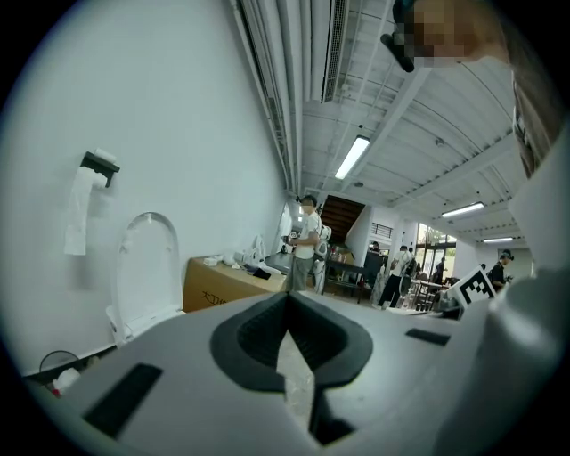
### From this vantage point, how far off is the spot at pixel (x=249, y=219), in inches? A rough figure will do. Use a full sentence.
The range from the camera to the spot at pixel (x=249, y=219) is 82 in.

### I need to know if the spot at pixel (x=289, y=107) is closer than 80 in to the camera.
Yes

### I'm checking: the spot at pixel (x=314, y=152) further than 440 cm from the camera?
No

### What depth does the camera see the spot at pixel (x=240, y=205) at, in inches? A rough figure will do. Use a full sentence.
Relative to the camera, the spot at pixel (x=240, y=205) sits at a depth of 66 in.

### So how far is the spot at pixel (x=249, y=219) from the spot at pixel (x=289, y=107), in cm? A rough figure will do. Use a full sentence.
The straight-line distance between the spot at pixel (x=249, y=219) and the spot at pixel (x=289, y=107) is 164 cm.

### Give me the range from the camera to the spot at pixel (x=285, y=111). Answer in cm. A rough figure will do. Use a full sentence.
Looking through the camera, the spot at pixel (x=285, y=111) is about 134 cm away.

